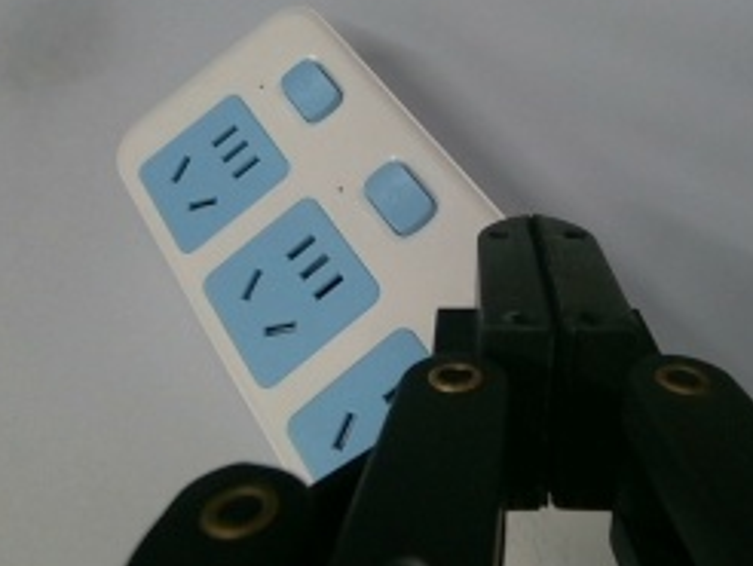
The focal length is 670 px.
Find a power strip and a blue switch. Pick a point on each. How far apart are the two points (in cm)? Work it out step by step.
Power strip: pixel (316, 212), depth ≈ 15.9 cm
Blue switch: pixel (396, 194), depth ≈ 15.4 cm
Gap across the image ≈ 2.0 cm
Depth gap = 15.9 − 15.4 = 0.5 cm
Total distance = √(gap across the image² + depth gap²) = √(2.0² + 0.5²) = 2.1 cm
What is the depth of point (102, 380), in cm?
18.8
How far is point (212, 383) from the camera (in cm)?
17.9
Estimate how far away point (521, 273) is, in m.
0.089
